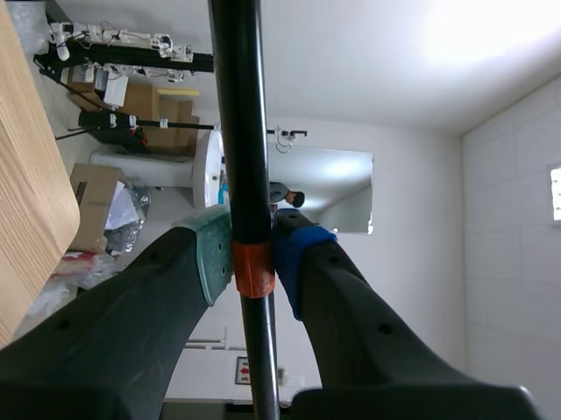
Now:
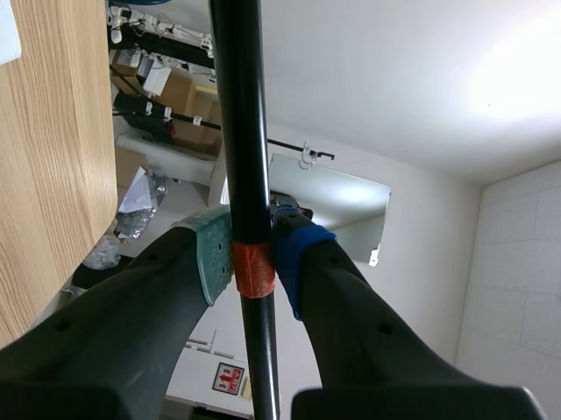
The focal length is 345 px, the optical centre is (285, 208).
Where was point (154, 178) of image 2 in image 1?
[135, 189]
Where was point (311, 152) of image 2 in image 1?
[283, 133]
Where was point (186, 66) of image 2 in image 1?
[142, 70]
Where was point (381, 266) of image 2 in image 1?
[377, 233]
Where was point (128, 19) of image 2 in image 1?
[71, 33]
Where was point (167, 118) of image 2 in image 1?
[134, 126]
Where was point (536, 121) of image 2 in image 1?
[498, 59]
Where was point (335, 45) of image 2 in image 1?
[285, 21]
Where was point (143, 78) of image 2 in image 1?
[102, 91]
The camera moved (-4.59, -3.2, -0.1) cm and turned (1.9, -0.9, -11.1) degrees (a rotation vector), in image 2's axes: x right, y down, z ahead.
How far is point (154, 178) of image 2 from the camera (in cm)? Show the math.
In image 1: (135, 189)
Lens distortion: small
Without the rotation = (135, 189) rotated by (-1.9, 0.9, 11.1) degrees = (147, 173)
Parallax in x = 147 - 154 = -7 px, too small to triangulate
Depth by eye ≈ 206.4 cm
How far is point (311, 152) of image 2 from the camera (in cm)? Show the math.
In image 1: (283, 133)
Lens distortion: small
Without the rotation = (283, 133) rotated by (-1.9, 0.9, 11.1) degrees = (302, 146)
Parallax in x = 302 - 311 = -9 px, too small to triangulate
Depth by eye ≈ 166.5 cm
